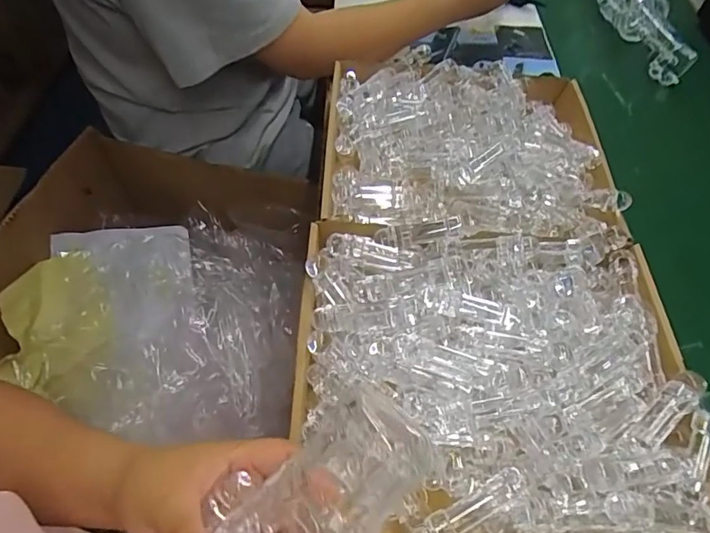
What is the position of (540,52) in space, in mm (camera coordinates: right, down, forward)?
(281, -325, 771)

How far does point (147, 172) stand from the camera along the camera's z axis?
0.763 meters

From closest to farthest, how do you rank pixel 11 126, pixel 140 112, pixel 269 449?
pixel 269 449 → pixel 140 112 → pixel 11 126

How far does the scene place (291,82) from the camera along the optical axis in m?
0.828

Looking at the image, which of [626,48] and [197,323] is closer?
[197,323]

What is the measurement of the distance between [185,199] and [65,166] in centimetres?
18.1

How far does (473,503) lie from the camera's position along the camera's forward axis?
34.1 centimetres

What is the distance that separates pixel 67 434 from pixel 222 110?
1.799 feet

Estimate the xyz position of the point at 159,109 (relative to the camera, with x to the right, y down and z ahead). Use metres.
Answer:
(-0.288, -0.231, 0.730)

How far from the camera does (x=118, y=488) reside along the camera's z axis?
29.5 cm

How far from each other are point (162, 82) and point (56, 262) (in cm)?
30.2

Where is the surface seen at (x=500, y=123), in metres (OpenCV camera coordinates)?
(0.160, -0.159, 0.560)

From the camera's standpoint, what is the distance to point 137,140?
78.9cm

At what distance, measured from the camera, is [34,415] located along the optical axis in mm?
353

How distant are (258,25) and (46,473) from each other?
19.75 inches

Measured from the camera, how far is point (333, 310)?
0.420m

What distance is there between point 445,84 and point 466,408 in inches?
16.03

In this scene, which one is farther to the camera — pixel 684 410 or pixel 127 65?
pixel 127 65

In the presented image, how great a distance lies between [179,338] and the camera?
2.466ft

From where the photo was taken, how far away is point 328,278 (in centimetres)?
42.8

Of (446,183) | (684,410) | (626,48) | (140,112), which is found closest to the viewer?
(684,410)

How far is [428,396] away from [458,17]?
59.7cm

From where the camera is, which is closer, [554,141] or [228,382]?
[554,141]
